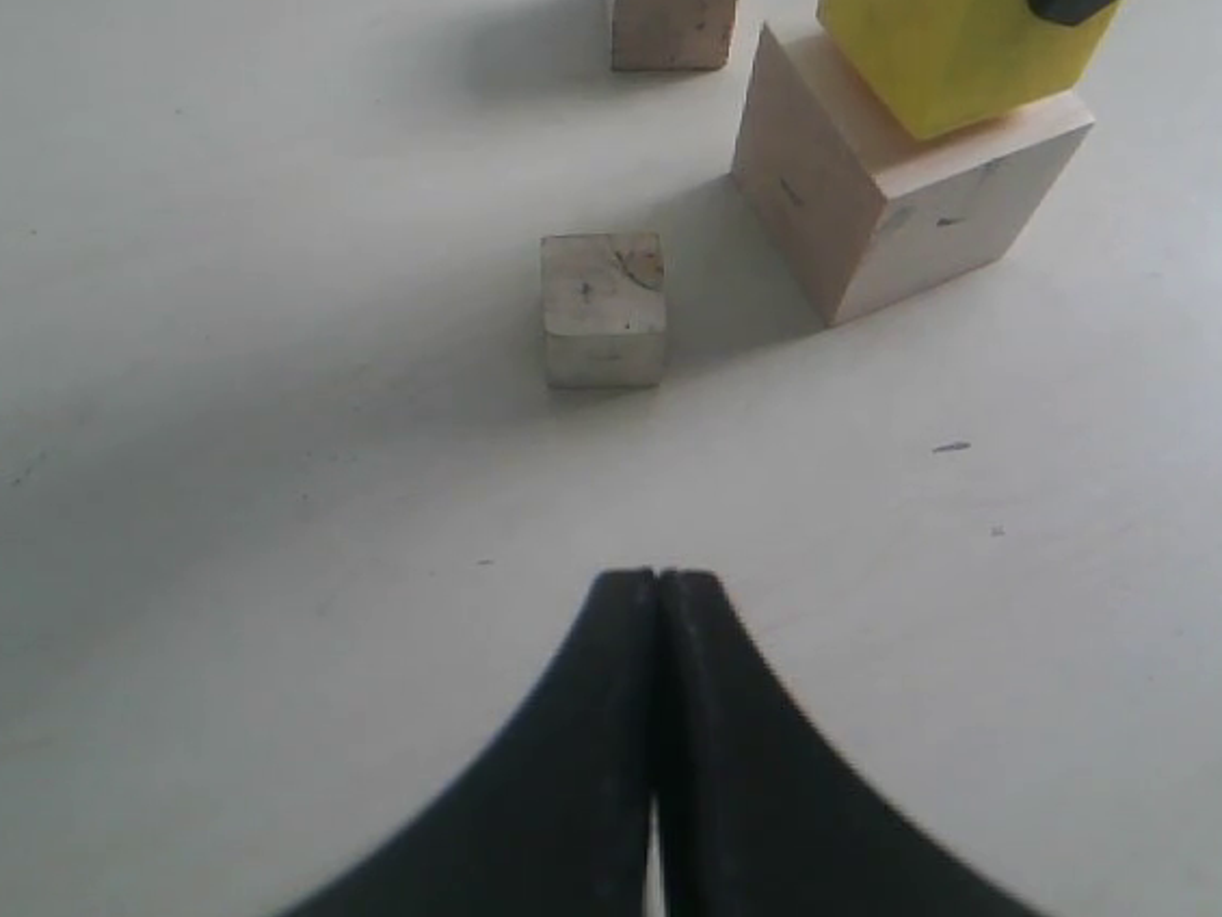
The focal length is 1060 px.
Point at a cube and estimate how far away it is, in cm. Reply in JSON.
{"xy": [879, 215], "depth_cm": 32.8}
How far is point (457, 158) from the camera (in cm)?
41.6
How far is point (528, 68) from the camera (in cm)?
44.0
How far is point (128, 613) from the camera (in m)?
0.33
